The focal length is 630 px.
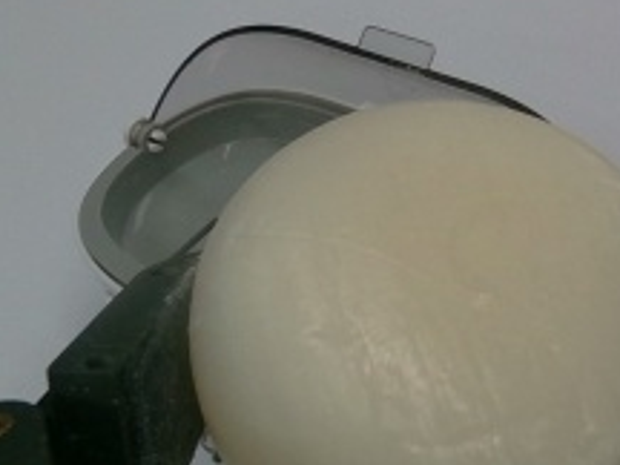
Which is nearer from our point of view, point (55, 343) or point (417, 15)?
point (55, 343)

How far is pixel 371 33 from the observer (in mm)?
157

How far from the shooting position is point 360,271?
65 millimetres

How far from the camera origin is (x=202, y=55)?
17.8 centimetres

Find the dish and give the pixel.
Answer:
(176, 188)

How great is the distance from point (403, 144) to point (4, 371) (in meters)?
0.179

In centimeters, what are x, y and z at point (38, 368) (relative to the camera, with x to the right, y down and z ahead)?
(-8.4, 4.3, 20.3)

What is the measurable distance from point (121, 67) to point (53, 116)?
0.035 meters

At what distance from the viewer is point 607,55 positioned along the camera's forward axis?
8.92 inches

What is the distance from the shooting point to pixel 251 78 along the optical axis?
0.603ft

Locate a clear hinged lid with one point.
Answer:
(343, 58)

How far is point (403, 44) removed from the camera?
0.507ft

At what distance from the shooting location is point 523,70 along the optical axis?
0.231m

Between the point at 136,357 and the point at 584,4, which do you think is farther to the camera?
the point at 584,4

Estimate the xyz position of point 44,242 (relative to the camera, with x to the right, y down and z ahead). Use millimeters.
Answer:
(-93, 4, 232)

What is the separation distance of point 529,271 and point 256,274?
2.9 centimetres

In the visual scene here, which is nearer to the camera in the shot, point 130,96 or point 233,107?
point 233,107

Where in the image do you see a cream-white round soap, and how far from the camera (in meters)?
(443, 340), 0.060 meters

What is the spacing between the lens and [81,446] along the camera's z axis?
0.066 m

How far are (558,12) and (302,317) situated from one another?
8.97 inches
